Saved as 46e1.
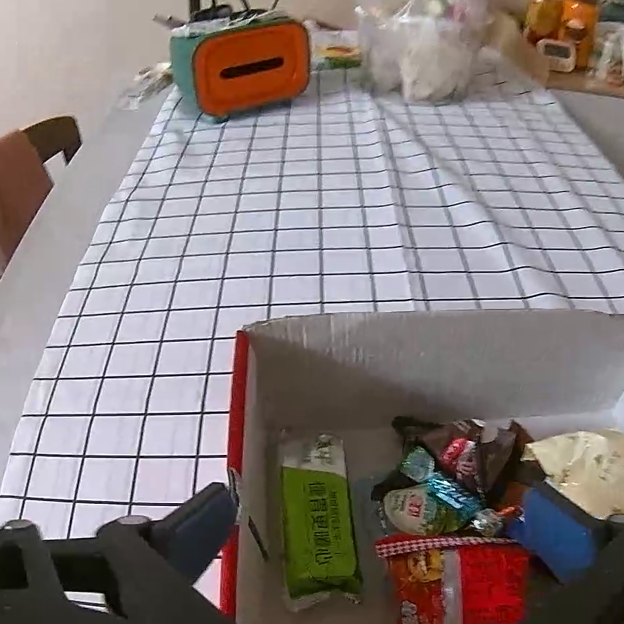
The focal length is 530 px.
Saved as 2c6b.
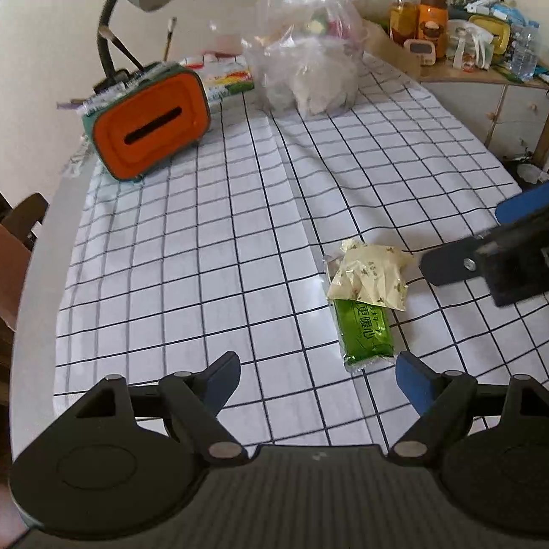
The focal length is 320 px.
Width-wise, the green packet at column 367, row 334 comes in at 0.05m.
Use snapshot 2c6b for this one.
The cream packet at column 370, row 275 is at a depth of 0.27m.
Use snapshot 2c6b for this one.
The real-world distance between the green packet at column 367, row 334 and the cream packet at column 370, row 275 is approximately 0.05m.
